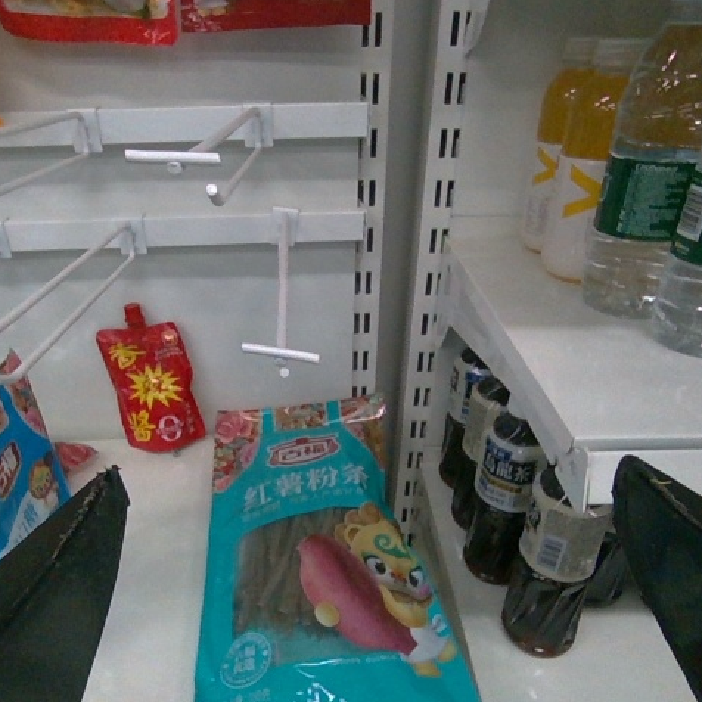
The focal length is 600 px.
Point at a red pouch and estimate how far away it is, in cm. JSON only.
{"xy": [143, 356], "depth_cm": 64.9}
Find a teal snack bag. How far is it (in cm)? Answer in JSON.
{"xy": [323, 609], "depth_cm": 45.1}
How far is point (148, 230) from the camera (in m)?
0.56
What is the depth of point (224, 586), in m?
0.50
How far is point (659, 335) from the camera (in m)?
0.41
